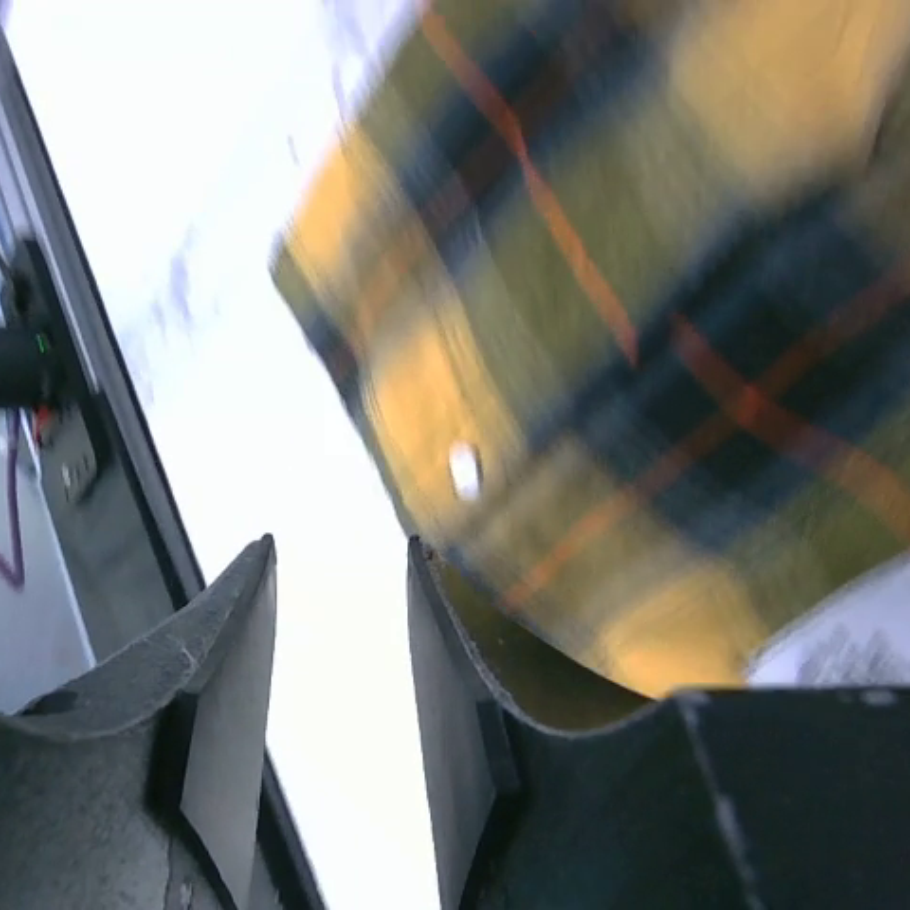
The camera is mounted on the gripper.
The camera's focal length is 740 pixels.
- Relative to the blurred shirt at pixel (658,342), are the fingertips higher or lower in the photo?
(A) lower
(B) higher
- A
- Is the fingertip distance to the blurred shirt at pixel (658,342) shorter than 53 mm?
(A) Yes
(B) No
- B
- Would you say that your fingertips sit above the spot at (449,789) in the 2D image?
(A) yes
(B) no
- A
